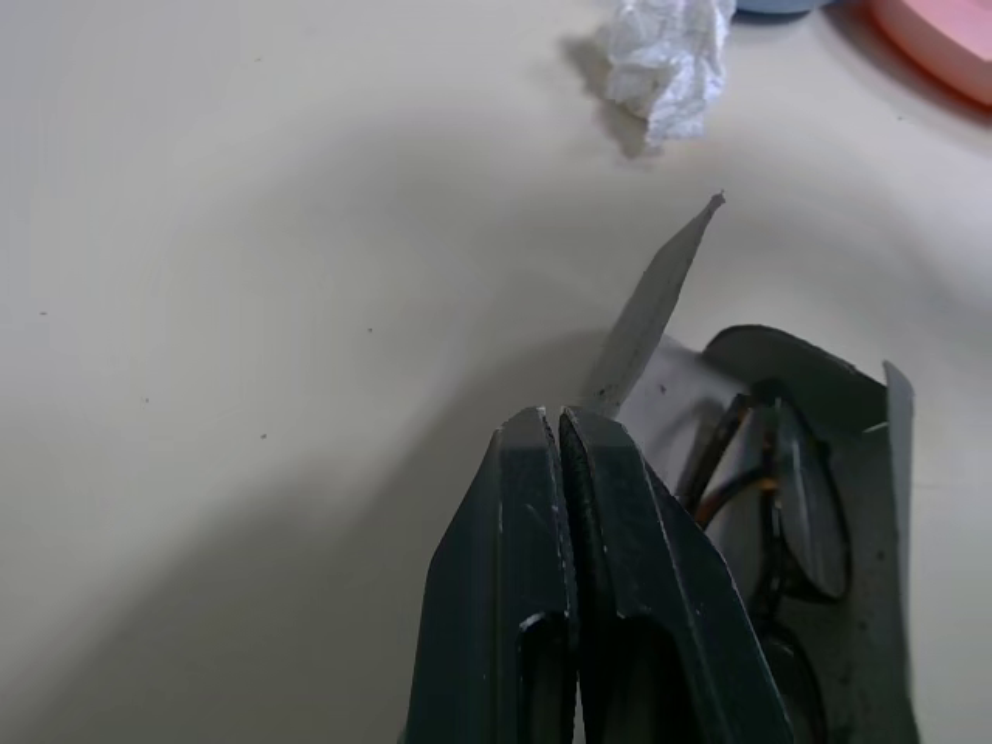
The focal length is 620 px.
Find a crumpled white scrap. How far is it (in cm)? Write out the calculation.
Position in the image: (670, 64)
Edges: (606, 75), (723, 75)
Apparent size = 723 - 606 = 117 px
True size ≈ 4.5 cm
Depth = focal length * true size / apparent size = 620 * 4.5 / 117 = 23.8 cm
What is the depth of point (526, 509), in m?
0.07
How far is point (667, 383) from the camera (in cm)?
17.8
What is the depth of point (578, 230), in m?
0.20
